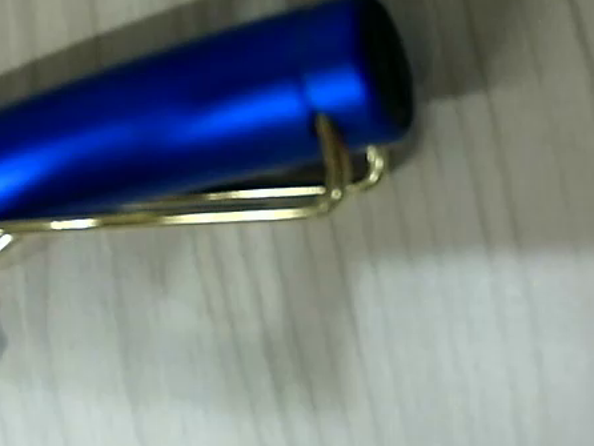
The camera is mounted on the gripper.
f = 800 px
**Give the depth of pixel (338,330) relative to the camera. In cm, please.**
7

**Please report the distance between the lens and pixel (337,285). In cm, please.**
7

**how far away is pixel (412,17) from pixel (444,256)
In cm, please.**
2

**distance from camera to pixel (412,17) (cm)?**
7

